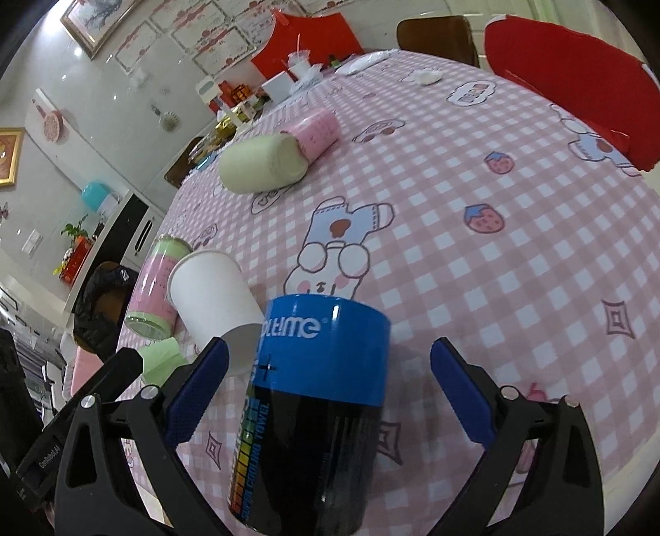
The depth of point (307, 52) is 0.60m.
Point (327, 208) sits 0.24m from the camera.
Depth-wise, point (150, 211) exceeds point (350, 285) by 1.14m.
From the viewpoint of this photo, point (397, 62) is 0.43m away.
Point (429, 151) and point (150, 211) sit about 1.68m from each other.
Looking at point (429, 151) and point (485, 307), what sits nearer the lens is point (485, 307).
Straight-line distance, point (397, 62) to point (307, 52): 0.36m.
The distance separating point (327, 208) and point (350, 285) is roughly 0.10m.
